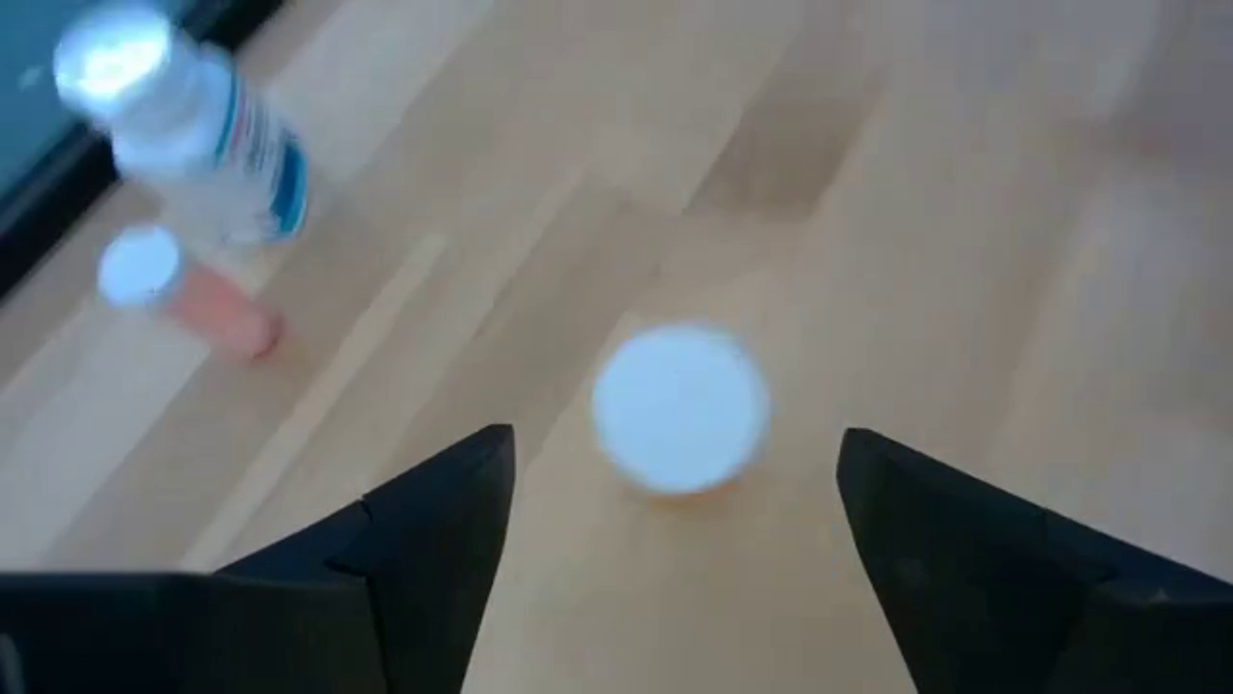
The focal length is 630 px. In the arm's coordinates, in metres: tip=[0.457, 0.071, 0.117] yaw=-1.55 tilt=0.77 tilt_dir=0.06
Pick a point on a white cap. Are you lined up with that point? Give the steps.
White cap: at (677, 407)
Where the gripper would land if lowered vertically: (666, 545)
Offset right in the image ≈ 0.003 m
Offset up in the image ≈ 0.027 m
Image right, in the arm's axes = (cos(yaw), sin(yaw)) = (cos(-1.55), sin(-1.55)) = (0.021, -1.000)
Image up, in the arm's axes = (-sin(yaw), cos(yaw)) = (1.000, 0.021)
Move = offset right × image right + offset up × image up = 0.003 × (0.021, -1.000) + 0.027 × (1.000, 0.021) = (0.027, -0.002) m
Goal = tip + move = (0.457, 0.071) + (0.027, -0.002) = (0.484, 0.069) m
Distance to move = √(0.027² + (-0.002)²) = 0.027 m
Lined up (within 0.02 m)? 0.027 ≥ 0.02, so no
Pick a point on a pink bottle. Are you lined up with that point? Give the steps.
Pink bottle: at (193, 299)
Where the gripper would land if lowered vertically: (666, 545)
Offset right in the image ≈ -0.158 m
Offset up in the image ≈ 0.075 m
Image right, in the arm's axes = (cos(yaw), sin(yaw)) = (cos(-1.55), sin(-1.55)) = (0.021, -1.000)
Image up, in the arm's axes = (-sin(yaw), cos(yaw)) = (1.000, 0.021)
Move = offset right × image right + offset up × image up = -0.158 × (0.021, -1.000) + 0.075 × (1.000, 0.021) = (0.072, 0.160) m
Goal = tip + move = (0.457, 0.071) + (0.072, 0.160) = (0.529, 0.231) m
Distance to move = √(0.072² + 0.160²) = 0.175 m
Lined up (within 0.02 m)? 0.175 ≥ 0.02, so no
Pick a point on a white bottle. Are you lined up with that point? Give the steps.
White bottle: at (193, 118)
Where the gripper would land if lowered vertically: (666, 545)
Offset right in the image ≈ -0.159 m
Offset up in the image ≈ 0.133 m
Image right, in the arm's axes = (cos(yaw), sin(yaw)) = (cos(-1.55), sin(-1.55)) = (0.021, -1.000)
Image up, in the arm's axes = (-sin(yaw), cos(yaw)) = (1.000, 0.021)
Move = offset right × image right + offset up × image up = -0.159 × (0.021, -1.000) + 0.133 × (1.000, 0.021) = (0.130, 0.162) m
Goal = tip + move = (0.457, 0.071) + (0.130, 0.162) = (0.587, 0.233) m
Distance to move = √(0.130² + 0.162²) = 0.208 m
Lined up (within 0.02 m)? 0.208 ≥ 0.02, so no
